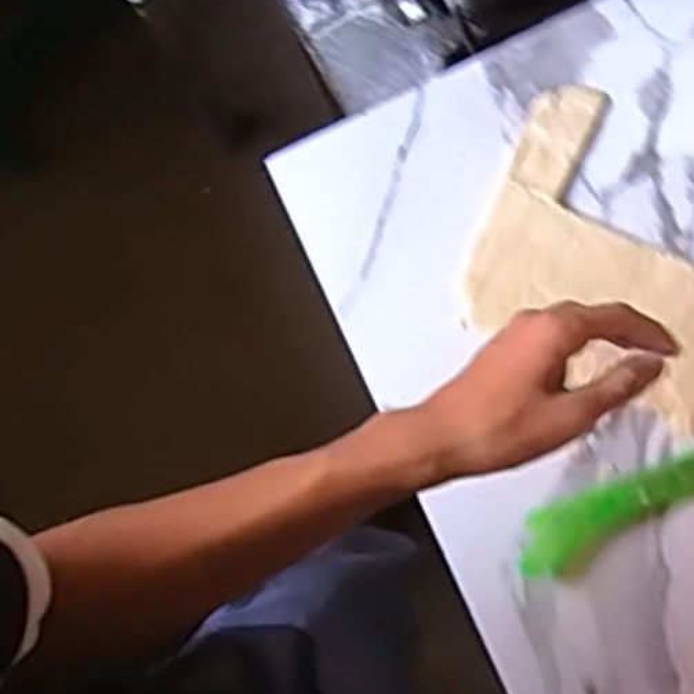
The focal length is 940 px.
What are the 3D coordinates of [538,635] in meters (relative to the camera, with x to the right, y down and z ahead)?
(0.123, 0.178, 0.630)

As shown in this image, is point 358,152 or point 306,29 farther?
point 306,29

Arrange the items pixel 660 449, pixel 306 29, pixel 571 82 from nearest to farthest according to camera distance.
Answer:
1. pixel 660 449
2. pixel 571 82
3. pixel 306 29

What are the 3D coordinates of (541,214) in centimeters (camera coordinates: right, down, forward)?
(14.4, -9.8, 68.2)

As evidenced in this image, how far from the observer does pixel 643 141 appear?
691 millimetres

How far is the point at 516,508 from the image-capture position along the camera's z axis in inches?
25.53

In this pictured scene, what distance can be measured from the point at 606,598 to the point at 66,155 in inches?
56.82

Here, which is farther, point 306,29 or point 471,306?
point 306,29

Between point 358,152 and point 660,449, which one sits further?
point 358,152

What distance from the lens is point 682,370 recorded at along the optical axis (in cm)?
63.9

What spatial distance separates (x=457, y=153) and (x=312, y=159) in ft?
0.376

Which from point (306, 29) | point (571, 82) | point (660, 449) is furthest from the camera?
point (306, 29)

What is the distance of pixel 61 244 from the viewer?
1.861m

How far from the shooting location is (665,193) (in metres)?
0.679

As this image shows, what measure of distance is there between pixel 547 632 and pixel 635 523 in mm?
88

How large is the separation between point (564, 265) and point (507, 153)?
0.330ft

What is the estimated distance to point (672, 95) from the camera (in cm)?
69.6

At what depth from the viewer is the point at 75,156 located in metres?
1.784

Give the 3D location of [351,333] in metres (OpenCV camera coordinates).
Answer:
(0.004, -0.013, 0.697)

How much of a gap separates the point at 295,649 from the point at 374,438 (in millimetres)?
186

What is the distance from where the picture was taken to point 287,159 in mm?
737

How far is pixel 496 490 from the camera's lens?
0.652m

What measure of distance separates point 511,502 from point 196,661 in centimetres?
22.0
